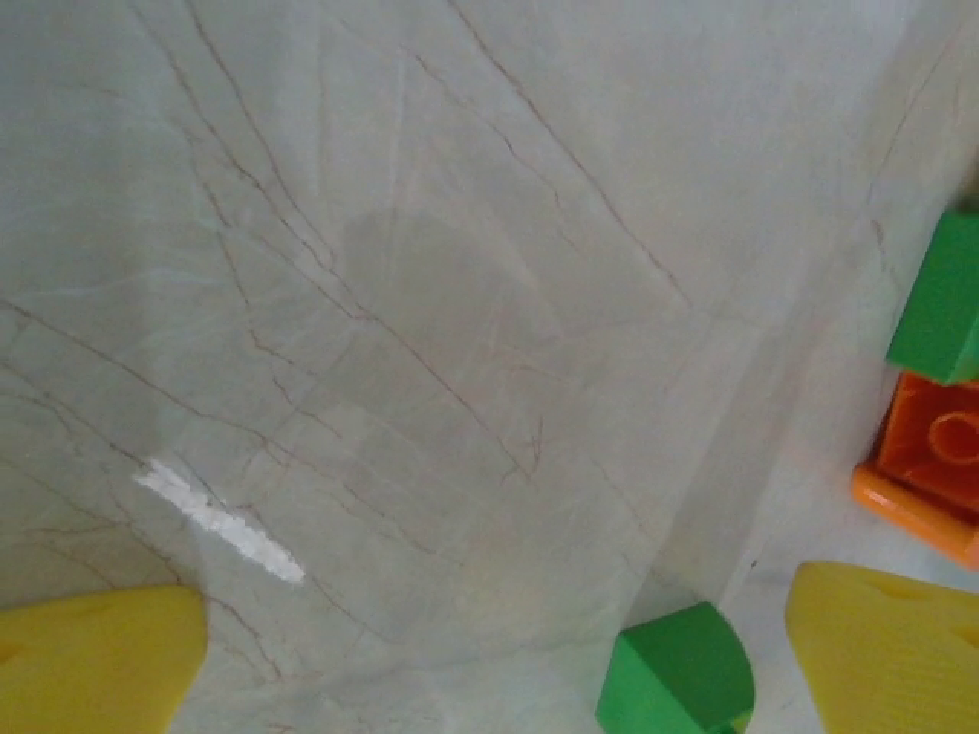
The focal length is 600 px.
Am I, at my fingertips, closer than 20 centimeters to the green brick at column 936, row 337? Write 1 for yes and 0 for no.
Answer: 1
